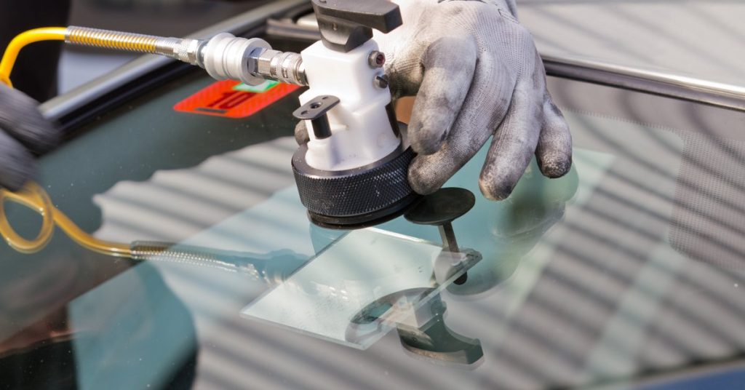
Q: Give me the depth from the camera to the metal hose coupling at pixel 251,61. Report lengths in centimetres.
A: 72.2
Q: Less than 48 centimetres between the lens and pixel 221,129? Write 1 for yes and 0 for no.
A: 0
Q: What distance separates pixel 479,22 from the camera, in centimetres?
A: 73.0
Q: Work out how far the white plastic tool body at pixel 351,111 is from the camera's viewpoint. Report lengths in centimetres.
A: 67.4
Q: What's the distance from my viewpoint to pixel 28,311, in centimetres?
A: 72.0
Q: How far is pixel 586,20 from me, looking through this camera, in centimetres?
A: 91.6
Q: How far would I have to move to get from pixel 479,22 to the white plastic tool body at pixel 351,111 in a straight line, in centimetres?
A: 11.1
